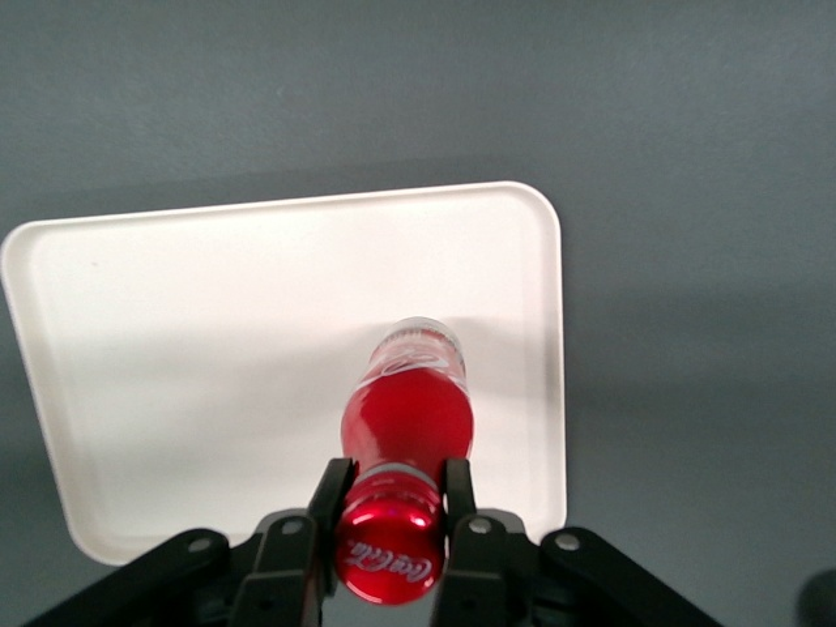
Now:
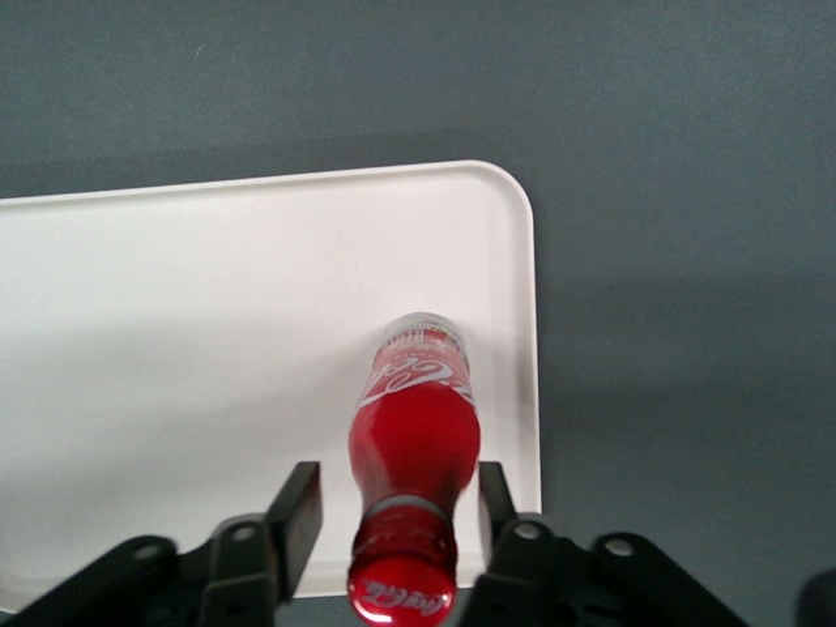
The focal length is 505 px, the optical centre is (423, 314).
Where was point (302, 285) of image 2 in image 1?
[358, 289]
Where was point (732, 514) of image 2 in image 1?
[743, 500]
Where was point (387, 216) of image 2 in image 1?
[433, 229]
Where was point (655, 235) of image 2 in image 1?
[668, 246]
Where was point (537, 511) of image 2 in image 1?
[563, 493]
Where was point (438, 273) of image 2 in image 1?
[476, 279]
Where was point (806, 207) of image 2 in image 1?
[806, 220]
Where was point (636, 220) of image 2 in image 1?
[652, 232]
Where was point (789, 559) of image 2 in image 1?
[798, 544]
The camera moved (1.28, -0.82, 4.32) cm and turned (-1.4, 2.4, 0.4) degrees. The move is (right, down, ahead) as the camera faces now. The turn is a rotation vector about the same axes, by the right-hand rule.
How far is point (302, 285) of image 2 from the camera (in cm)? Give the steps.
In image 1: (358, 289)
Lens distortion: small
Corrected for the turn = (358, 289) rotated by (1.4, -2.4, -0.4) degrees = (336, 277)
Shift in x = 336 - 302 = 34 px
Pixels from centre = 336 - 423 = -87 px
Depth = (focal length × move right - pixels from centre × move ahead) / shift = (505 × 1.28 - (-87) × 4.32) / 34 = (646.4 - (-375.84)) / 34 = 1022.24 / 34 = 30.1 cm
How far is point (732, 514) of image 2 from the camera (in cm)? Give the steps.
In image 1: (743, 500)
Lens distortion: small
Corrected for the turn = (743, 500) rotated by (1.4, -2.4, -0.4) degrees = (713, 480)
Shift in y = 480 - 514 = -34 px
Pixels from centre = 480 - 314 = 166 px
Depth = (focal length × move down - pixels from centre × move ahead) / shift = (505 × (-0.82) - 166 × 4.32) / (-34) = (-414.1 - 717.12) / (-34) = -1131.22 / (-34) = 33.3 cm
